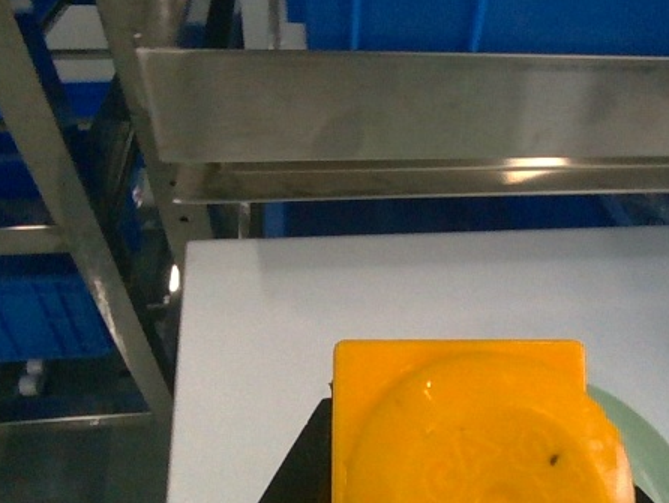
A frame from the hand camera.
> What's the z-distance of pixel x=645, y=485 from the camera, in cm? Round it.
Roughly 35 centimetres
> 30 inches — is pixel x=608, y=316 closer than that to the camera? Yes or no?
Yes
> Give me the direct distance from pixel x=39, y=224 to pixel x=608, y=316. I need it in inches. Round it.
Roughly 20 inches
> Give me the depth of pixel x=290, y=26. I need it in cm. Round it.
Roughly 34 centimetres
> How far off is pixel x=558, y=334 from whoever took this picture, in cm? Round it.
Roughly 43 centimetres
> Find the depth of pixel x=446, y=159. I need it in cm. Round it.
Roughly 38 centimetres
